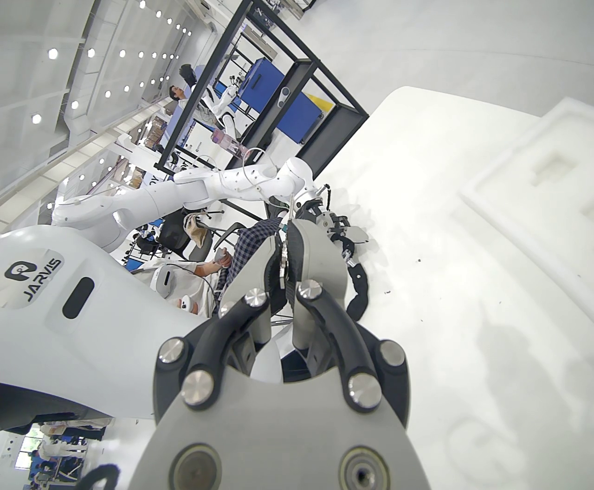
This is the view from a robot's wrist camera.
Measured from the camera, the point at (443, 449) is 10.7 inches away.
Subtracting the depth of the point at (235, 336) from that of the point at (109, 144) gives 188.8 inches.
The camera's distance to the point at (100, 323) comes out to 12.2 inches.
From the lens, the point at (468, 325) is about 12.3 inches away.
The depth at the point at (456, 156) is 16.8 inches.
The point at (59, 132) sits 171.4 inches from the camera.
